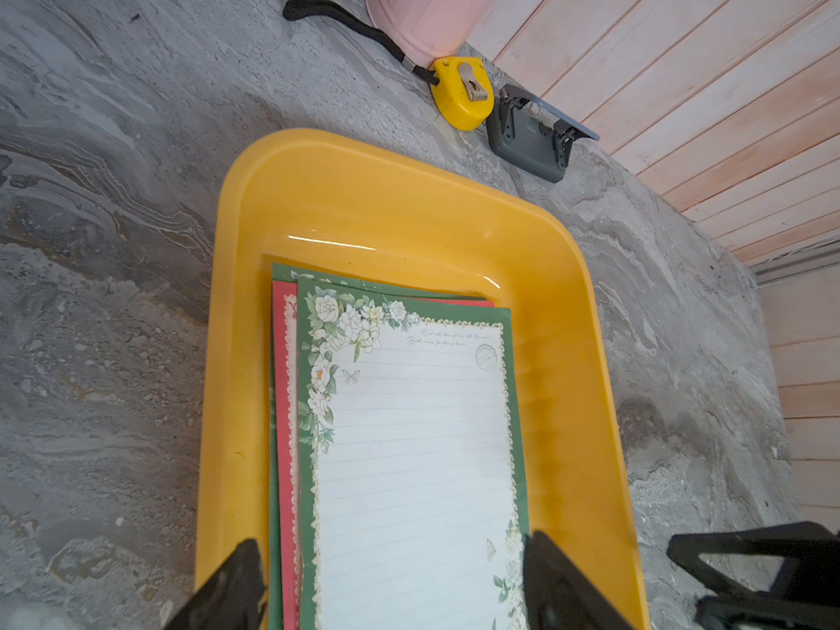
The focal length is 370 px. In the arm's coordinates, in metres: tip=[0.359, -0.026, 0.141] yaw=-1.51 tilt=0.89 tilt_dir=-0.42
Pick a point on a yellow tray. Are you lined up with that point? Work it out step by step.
Yellow tray: pixel (390, 189)
Spot straight below the gripper: (286, 506)
Gap right in the picture ≈ 0.036 m
Gap up in the picture ≈ 0.158 m
Picture right, in the arm's axes = (cos(yaw), sin(yaw)) = (cos(-1.51), sin(-1.51)) = (0.061, -0.998)
Picture up, in the arm's axes = (-sin(yaw), cos(yaw)) = (0.998, 0.061)
Move = gap right · picture right + gap up · picture up = 0.036 · (0.061, -0.998) + 0.158 · (0.998, 0.061) = (0.160, -0.026) m
Goal = tip + move = (0.359, -0.026) + (0.160, -0.026) = (0.519, -0.052) m
Length of the move = √(0.160² + (-0.026)²) = 0.162 m
Lined up (within 0.02 m)? 0.162 ≥ 0.02, so no
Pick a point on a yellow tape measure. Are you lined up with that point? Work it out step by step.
Yellow tape measure: pixel (465, 91)
Spot straight below the gripper: (286, 506)
Gap right in the picture ≈ 0.120 m
Gap up in the picture ≈ 0.297 m
Picture right, in the arm's axes = (cos(yaw), sin(yaw)) = (cos(-1.51), sin(-1.51)) = (0.061, -0.998)
Picture up, in the arm's axes = (-sin(yaw), cos(yaw)) = (0.998, 0.061)
Move = gap right · picture right + gap up · picture up = 0.120 · (0.061, -0.998) + 0.297 · (0.998, 0.061) = (0.304, -0.102) m
Goal = tip + move = (0.359, -0.026) + (0.304, -0.102) = (0.663, -0.128) m
Length of the move = √(0.304² + (-0.102)²) = 0.321 m
Lined up (within 0.02 m)? 0.321 ≥ 0.02, so no
